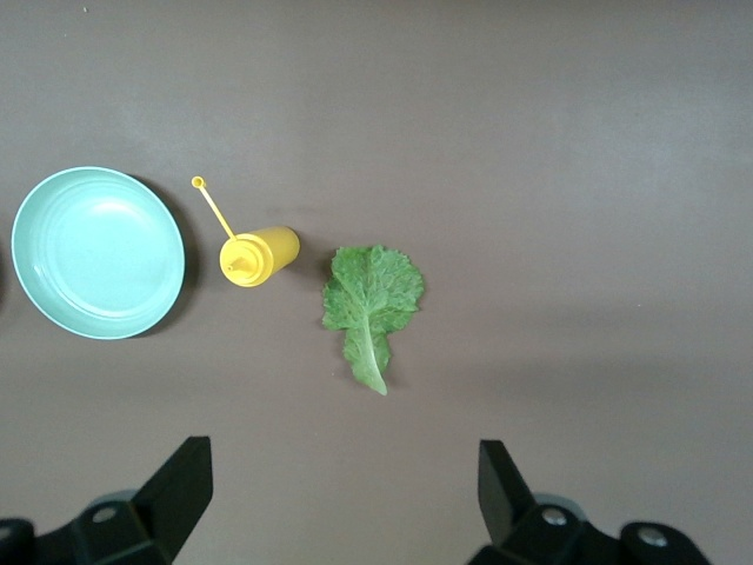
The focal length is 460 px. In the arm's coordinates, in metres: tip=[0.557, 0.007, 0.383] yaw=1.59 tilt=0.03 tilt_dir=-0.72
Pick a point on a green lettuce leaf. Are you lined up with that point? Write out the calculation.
Green lettuce leaf: at (374, 287)
Going straight down, the gripper lands at: (373, 292)
Error right in the image ~ 0.001 m
Error up in the image ~ 0.005 m
Image right, in the arm's axes = (cos(yaw), sin(yaw)) = (cos(1.59), sin(1.59)) = (-0.019, 1.000)
Image up, in the arm's axes = (-sin(yaw), cos(yaw)) = (-1.000, -0.019)
Move = error right * image right + error up * image up = 0.001 * (-0.019, 1.000) + 0.005 * (-1.000, -0.019) = (-0.005, 0.001) m
New position = tip + move = (0.557, 0.007) + (-0.005, 0.001) = (0.552, 0.008) m
Distance to move = sqrt((-0.005)**2 + 0.001**2) = 0.005 m
Lined up (within 0.02 m)? 0.005 < 0.02, so yes
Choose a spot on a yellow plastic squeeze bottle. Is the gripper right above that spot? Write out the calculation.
Yellow plastic squeeze bottle: at (254, 256)
Going straight down, the gripper lands at: (373, 292)
Error right in the image ~ -0.098 m
Error up in the image ~ 0.053 m
Image right, in the arm's axes = (cos(yaw), sin(yaw)) = (cos(1.59), sin(1.59)) = (-0.019, 1.000)
Image up, in the arm's axes = (-sin(yaw), cos(yaw)) = (-1.000, -0.019)
Move = error right * image right + error up * image up = -0.098 * (-0.019, 1.000) + 0.053 * (-1.000, -0.019) = (-0.051, -0.099) m
New position = tip + move = (0.557, 0.007) + (-0.051, -0.099) = (0.506, -0.092) m
Distance to move = sqrt((-0.051)**2 + (-0.099)**2) = 0.111 m
Lined up (within 0.02 m)? 0.111 >= 0.02, so no
